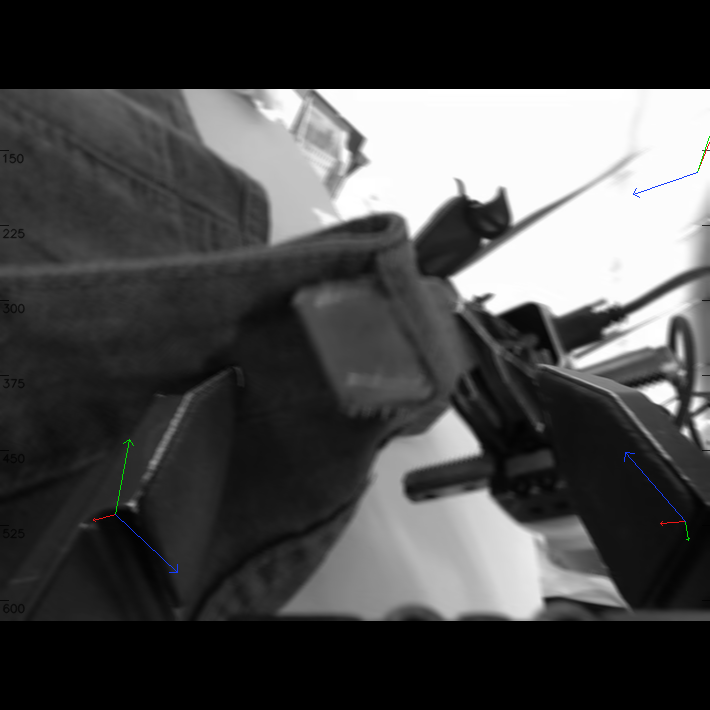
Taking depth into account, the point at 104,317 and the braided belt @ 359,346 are 5.1 cm apart.
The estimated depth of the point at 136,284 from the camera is 8.7 cm.
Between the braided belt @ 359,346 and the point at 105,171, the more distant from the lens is the point at 105,171.
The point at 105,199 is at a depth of 16.4 cm.
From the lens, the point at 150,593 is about 6.3 cm away.
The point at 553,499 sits 17.8 cm from the camera.
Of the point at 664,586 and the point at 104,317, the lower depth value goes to the point at 664,586.
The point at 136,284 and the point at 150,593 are 5.6 cm apart.
